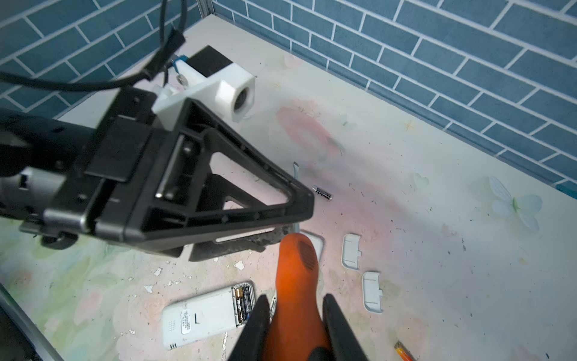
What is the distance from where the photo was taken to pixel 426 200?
15.96 inches

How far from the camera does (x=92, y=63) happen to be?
49.6 centimetres

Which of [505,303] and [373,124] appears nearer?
[505,303]

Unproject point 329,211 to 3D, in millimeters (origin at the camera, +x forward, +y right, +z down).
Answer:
(386, 68, 39)

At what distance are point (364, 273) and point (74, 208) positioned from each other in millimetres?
353

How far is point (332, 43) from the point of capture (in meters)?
0.515

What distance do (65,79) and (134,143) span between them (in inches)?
24.34

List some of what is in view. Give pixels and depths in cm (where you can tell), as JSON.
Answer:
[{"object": "floral desk", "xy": [437, 219], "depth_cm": 39.1}, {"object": "orange-handled steel screwdriver", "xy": [297, 265]}, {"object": "open white plastic remote control", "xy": [200, 319], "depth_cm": 30.7}]

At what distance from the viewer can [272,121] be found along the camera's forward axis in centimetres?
46.5

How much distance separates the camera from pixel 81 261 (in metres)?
0.333

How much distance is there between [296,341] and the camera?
6.6cm

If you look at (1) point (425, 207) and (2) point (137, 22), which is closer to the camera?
(1) point (425, 207)

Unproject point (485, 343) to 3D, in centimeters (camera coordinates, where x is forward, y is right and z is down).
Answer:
(31.3, 29.8, 22.3)

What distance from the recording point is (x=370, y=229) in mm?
375

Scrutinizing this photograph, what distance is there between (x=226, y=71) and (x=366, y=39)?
0.456 m

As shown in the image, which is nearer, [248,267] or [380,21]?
[248,267]

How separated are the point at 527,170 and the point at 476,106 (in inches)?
7.47

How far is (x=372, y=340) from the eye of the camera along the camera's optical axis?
308 millimetres
